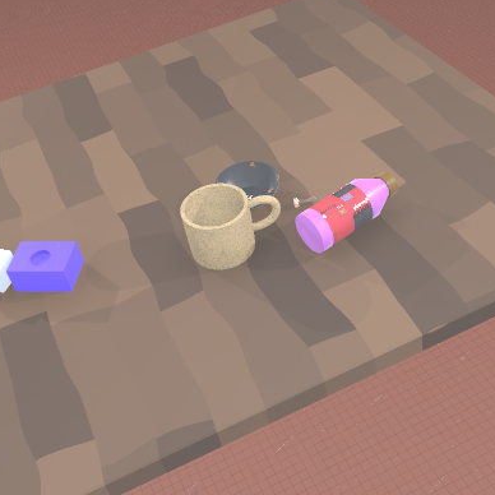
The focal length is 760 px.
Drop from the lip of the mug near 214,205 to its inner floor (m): 0.065 metres
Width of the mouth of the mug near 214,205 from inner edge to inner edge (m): 0.072 metres
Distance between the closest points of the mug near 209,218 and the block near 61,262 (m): 0.137 metres
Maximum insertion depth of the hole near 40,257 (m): 0.006 metres
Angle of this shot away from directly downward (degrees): 46 degrees
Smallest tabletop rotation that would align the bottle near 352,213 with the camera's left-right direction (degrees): 36 degrees
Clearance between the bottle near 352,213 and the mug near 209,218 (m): 0.025 metres
